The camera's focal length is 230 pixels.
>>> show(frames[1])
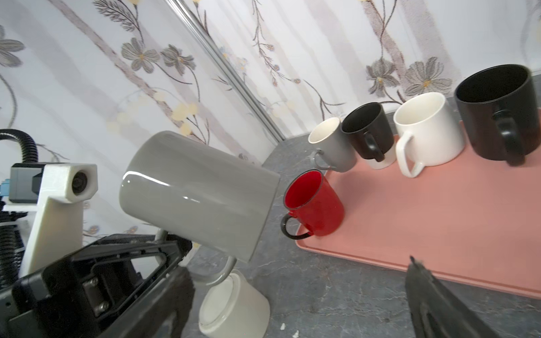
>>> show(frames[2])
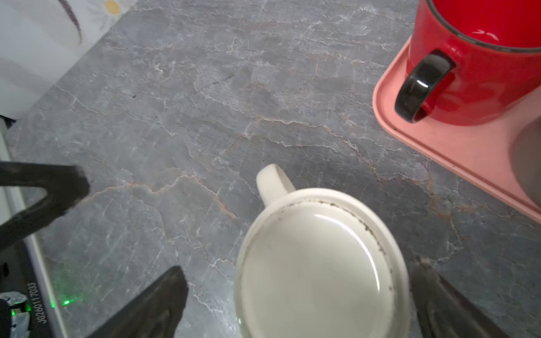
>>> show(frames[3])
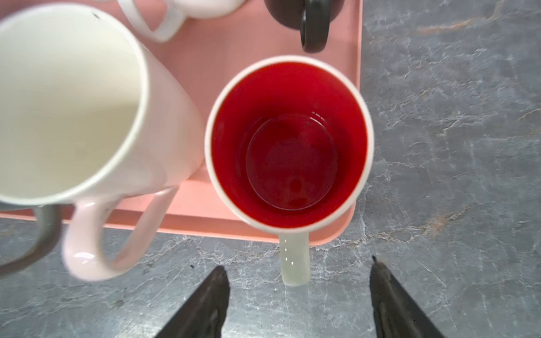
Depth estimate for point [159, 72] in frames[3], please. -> Around 11.0 centimeters.
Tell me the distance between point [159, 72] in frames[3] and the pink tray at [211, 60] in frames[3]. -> Around 11.1 centimeters.
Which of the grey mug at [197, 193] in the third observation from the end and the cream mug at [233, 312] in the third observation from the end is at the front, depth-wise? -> The grey mug.
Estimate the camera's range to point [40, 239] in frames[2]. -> Around 29.5 centimeters.
